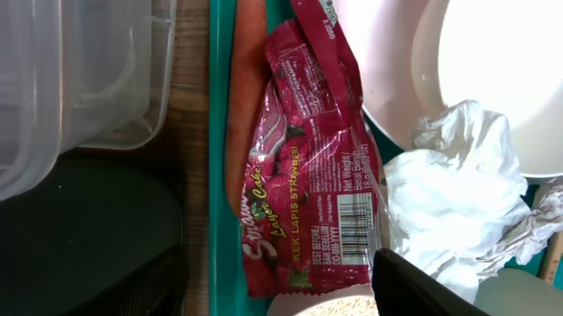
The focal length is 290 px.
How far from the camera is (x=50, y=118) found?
2.58 inches

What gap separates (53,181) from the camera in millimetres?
169

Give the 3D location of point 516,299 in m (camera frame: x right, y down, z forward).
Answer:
(0.147, 0.088, 0.177)

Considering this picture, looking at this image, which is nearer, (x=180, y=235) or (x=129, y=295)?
(x=129, y=295)

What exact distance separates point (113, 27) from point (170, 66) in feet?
0.111

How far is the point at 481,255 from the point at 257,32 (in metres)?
0.165

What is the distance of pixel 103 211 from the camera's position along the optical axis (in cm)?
17.6

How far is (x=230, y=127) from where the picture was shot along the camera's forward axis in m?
0.149

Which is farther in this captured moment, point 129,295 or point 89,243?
point 89,243

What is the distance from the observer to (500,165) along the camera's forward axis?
0.120 m

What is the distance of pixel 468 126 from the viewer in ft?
0.376

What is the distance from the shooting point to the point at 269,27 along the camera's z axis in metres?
0.154

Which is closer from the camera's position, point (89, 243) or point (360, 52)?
point (360, 52)

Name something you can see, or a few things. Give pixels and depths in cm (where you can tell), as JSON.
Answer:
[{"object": "clear tub", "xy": [79, 79]}, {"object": "black tray", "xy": [79, 237], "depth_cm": 17.8}, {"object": "stacked white plates", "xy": [501, 61], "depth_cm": 16.4}, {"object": "teal tray", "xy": [218, 132], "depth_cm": 15.5}, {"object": "crumpled white tissue", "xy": [441, 202], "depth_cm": 12.9}, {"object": "red snack wrapper", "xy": [303, 175], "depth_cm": 14.6}]

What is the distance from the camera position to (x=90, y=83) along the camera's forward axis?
0.513 feet

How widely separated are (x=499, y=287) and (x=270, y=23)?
22.4cm

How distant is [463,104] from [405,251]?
6.8 cm

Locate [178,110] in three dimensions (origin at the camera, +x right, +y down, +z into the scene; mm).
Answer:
(-61, -29, 167)
